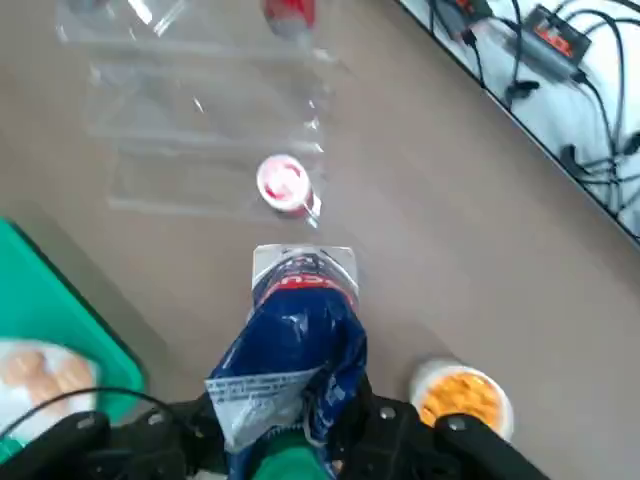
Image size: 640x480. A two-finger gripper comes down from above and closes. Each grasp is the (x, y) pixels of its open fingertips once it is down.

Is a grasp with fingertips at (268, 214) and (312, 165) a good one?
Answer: Yes

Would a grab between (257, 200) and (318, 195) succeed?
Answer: Yes

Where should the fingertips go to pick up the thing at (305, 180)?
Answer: [[263, 208], [310, 165]]

